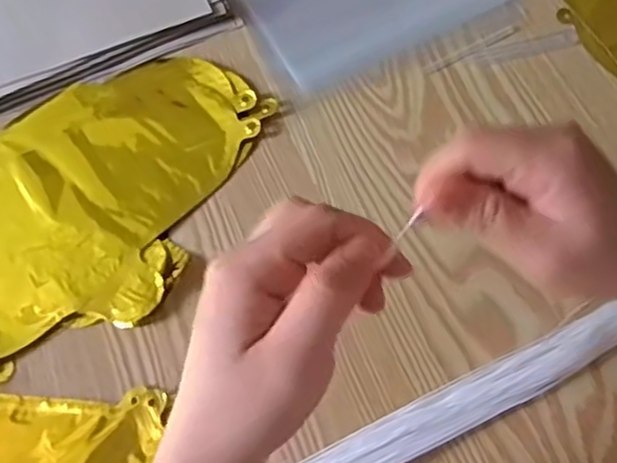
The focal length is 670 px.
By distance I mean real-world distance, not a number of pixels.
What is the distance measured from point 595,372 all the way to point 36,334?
0.345 meters

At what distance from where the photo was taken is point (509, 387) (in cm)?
38.4

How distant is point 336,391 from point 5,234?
0.249 m

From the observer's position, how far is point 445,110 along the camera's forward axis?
0.483 m

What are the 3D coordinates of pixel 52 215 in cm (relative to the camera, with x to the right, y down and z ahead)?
(-16.5, -1.2, 49.9)

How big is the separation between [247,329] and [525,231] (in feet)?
0.341

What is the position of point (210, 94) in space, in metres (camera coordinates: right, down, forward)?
(-0.067, -0.102, 0.519)

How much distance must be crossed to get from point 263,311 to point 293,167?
259 mm

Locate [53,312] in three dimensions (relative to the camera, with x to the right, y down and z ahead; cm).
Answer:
(-15.3, 5.0, 46.6)

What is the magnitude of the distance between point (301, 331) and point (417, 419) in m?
0.184

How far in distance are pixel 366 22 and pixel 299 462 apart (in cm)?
33.2

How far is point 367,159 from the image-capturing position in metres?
0.479

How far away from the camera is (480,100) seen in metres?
0.482

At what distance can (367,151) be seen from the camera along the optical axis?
0.481 metres

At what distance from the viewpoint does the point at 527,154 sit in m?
0.230

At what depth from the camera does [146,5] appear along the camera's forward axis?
55.7 cm

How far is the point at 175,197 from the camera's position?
0.490 metres

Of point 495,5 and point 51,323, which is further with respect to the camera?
point 495,5

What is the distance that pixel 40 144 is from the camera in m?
0.530
